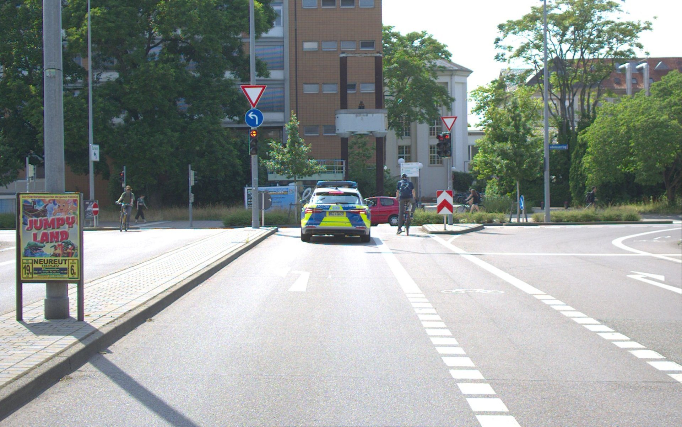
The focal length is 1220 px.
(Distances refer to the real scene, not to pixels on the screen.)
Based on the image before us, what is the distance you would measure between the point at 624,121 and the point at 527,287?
53.8 meters

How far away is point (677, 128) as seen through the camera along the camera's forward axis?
6639cm

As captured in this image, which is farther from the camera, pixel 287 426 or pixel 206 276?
pixel 206 276

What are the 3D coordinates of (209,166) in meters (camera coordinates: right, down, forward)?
(-8.28, -2.73, 78.16)

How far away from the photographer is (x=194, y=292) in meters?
16.5

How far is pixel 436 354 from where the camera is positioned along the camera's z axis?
11.3 meters

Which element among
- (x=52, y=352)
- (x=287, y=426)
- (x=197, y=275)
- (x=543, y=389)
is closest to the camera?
(x=287, y=426)

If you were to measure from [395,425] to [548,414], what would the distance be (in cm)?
113

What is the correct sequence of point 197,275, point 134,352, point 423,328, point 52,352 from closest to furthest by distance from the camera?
1. point 52,352
2. point 134,352
3. point 423,328
4. point 197,275

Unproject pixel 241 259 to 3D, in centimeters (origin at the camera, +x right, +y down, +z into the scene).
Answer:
(-187, 95, 2336)

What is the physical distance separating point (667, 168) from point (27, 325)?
193 ft

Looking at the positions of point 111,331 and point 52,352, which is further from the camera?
point 111,331

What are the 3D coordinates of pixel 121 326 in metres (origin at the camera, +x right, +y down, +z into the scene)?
(-2.14, 1.15, 11.98)

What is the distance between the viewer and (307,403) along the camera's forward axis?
28.4 ft

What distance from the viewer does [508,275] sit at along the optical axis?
827 inches

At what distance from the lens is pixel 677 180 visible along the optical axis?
71439mm

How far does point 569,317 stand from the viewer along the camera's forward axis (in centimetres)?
1458

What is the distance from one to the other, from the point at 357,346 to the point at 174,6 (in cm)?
6843

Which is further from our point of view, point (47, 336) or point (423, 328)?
point (423, 328)

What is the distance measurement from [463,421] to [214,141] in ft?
231

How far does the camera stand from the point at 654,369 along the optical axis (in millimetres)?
10527

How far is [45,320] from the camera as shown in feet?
40.3

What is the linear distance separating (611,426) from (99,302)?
772cm
